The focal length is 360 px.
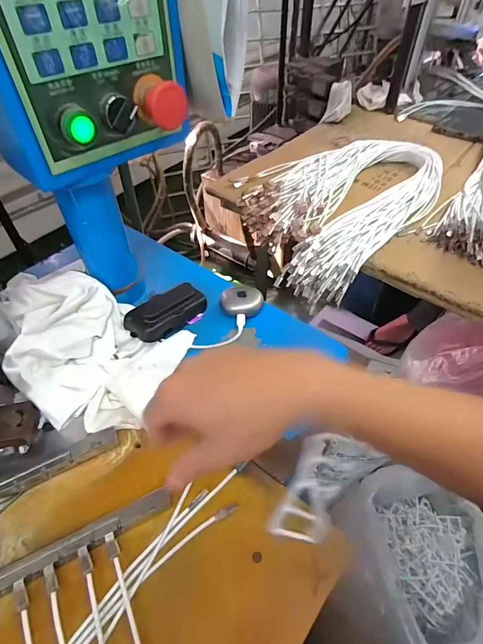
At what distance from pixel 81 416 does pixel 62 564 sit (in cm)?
13.5

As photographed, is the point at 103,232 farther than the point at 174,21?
Yes

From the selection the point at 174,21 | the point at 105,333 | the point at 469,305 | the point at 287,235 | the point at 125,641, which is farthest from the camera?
the point at 287,235

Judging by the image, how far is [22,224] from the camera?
1411 mm

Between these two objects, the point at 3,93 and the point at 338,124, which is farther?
the point at 338,124

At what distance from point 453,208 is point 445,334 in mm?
324

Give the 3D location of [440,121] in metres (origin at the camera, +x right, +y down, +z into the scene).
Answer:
(0.517, -0.516, 0.938)

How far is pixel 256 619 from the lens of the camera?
278mm

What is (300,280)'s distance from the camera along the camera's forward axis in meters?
0.595

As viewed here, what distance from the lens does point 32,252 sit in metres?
1.508

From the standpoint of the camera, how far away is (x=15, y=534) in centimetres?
31.4

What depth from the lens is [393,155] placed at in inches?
31.69

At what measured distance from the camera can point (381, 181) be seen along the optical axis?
79.5cm

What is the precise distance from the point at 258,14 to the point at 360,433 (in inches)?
82.86

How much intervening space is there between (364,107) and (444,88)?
0.268m

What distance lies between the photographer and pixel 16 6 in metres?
0.255

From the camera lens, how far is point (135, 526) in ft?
1.007

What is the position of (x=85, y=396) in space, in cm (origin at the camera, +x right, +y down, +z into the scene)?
(-16.8, 8.2, 39.2)

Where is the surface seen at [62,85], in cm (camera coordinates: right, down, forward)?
(-14.1, -18.6, 29.6)

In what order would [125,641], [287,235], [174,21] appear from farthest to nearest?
[287,235]
[174,21]
[125,641]

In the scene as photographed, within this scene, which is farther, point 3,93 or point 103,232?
point 103,232

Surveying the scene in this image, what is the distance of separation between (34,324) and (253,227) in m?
0.413
